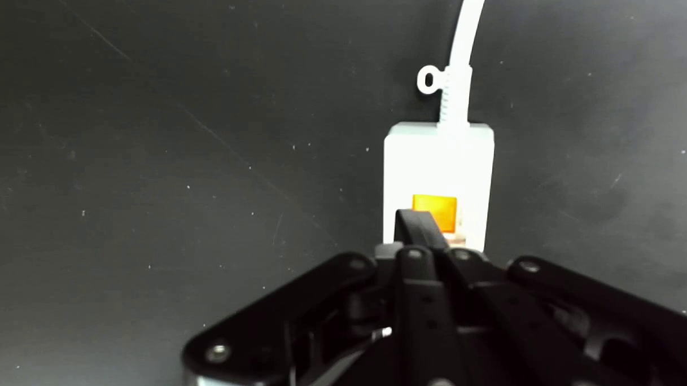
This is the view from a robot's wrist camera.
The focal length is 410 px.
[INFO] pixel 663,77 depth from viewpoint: 18.8 cm
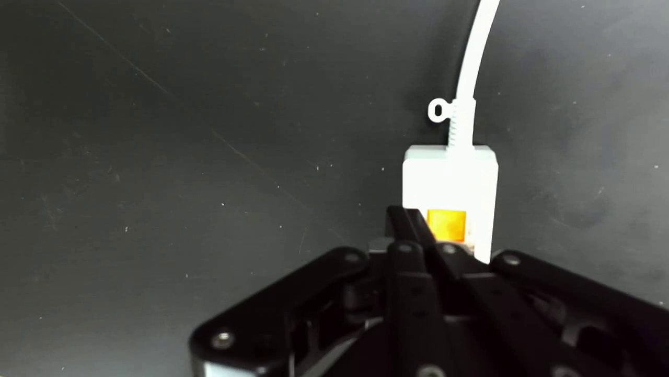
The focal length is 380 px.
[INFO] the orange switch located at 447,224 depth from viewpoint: 21.2 cm
